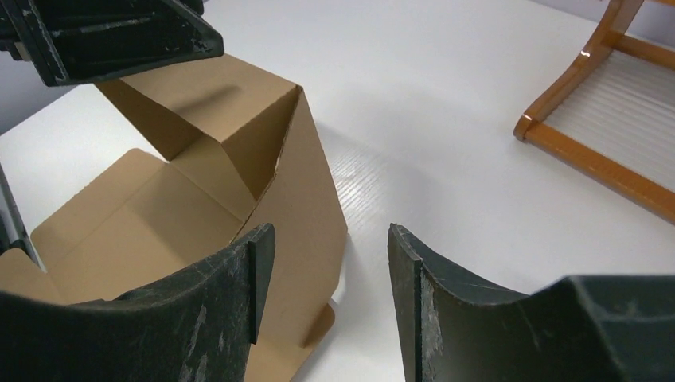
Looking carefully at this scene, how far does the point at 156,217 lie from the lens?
1.328ft

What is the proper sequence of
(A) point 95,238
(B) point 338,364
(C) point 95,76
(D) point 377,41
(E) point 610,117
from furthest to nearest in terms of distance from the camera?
(D) point 377,41 > (A) point 95,238 > (E) point 610,117 > (B) point 338,364 > (C) point 95,76

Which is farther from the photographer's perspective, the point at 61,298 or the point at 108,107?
the point at 108,107

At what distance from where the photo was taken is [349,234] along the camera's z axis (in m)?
0.351

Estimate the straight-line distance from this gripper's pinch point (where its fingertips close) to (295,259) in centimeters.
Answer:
11.2

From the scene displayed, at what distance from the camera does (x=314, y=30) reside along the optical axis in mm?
533

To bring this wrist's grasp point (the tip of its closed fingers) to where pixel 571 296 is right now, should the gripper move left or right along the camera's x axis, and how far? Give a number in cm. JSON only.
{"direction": "right", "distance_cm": 2.9}

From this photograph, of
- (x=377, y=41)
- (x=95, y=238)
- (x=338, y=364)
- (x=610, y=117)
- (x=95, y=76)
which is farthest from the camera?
(x=377, y=41)

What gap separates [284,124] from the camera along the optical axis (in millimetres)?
213

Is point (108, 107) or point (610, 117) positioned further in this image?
point (108, 107)

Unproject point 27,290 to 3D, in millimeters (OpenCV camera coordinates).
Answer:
(-351, 112, 379)

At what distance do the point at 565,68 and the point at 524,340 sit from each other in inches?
18.36

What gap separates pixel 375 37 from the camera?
498mm

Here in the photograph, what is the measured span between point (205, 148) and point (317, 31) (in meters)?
0.250

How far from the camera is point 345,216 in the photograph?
1.189 ft

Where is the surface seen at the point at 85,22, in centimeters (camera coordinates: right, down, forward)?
(-12.2, -7.9, 16.1)

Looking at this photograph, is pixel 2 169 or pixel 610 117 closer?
pixel 610 117

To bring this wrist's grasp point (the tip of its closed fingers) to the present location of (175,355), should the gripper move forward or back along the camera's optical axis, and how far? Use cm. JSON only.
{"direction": "back", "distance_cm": 8.6}

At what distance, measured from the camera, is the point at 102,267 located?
0.383 meters

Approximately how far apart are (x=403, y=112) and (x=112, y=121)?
429 mm

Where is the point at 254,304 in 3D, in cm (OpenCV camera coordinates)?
(-3.1, 3.9, 11.8)

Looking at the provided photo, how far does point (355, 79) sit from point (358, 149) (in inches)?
4.59

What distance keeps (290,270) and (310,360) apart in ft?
0.336

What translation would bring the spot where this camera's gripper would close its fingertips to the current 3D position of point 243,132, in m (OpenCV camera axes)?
(-0.050, -0.050, 0.043)

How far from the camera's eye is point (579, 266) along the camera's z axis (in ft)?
0.979

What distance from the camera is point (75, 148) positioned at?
1.625 feet

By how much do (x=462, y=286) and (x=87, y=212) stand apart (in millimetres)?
492
